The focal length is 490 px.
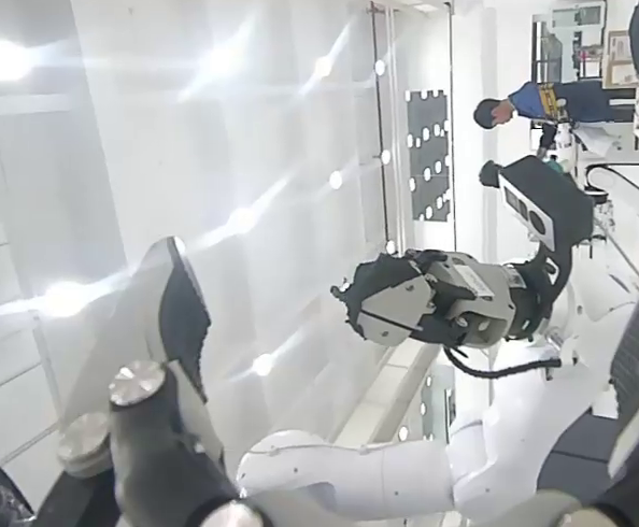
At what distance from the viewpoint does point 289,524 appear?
6.6 centimetres

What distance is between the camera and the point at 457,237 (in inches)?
288.22

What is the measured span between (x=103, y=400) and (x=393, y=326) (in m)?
0.236

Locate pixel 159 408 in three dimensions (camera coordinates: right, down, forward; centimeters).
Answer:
(-2.4, 2.2, 8.7)

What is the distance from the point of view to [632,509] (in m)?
0.062

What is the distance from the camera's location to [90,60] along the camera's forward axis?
171.77 inches

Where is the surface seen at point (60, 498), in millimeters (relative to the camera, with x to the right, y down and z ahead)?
(-38, 35, 89)

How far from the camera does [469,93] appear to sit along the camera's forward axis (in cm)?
687.7

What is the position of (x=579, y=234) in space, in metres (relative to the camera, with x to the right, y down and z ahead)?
(0.161, -0.017, 0.271)

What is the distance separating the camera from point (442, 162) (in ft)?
23.912

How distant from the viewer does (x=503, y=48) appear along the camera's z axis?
21.249 feet

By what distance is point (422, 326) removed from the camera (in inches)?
12.64

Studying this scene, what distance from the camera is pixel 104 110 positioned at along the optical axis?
449.9cm
